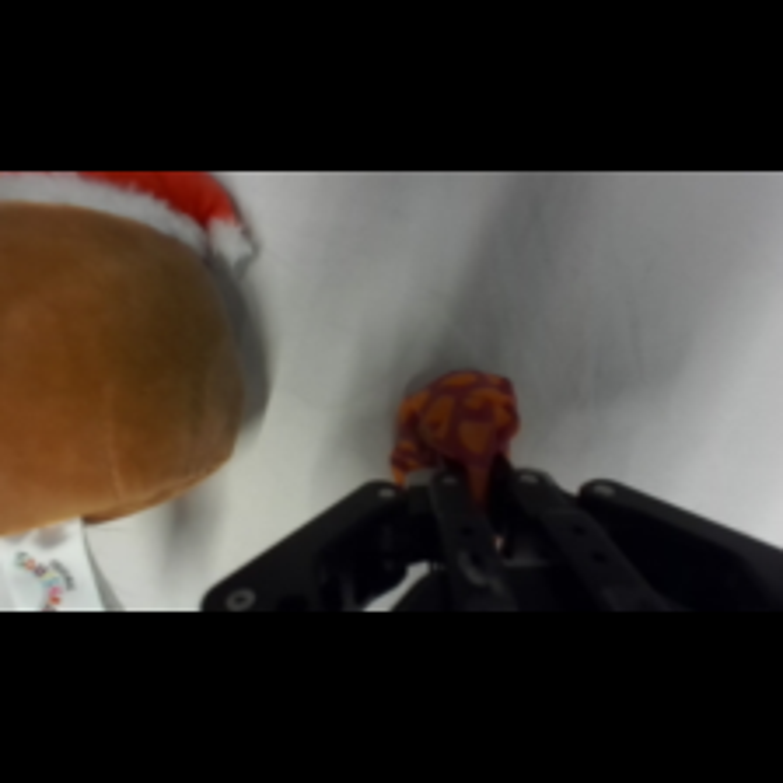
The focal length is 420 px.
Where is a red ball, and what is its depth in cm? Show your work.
Position in the image: (459, 417)
Opposite edges: (396, 417), (509, 441)
Size in the image = sqrt((509 - 396)^2 + (441 - 417)^2) = 116 px
Physical size: about 4.2 cm
Distance = focal length * physical size / size in the image = 420 * 4.2 / 116 = 15.2 cm
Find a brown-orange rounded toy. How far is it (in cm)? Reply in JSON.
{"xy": [106, 368], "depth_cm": 10.6}
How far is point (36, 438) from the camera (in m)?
0.102
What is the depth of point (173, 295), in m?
0.120
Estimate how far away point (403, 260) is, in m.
0.166
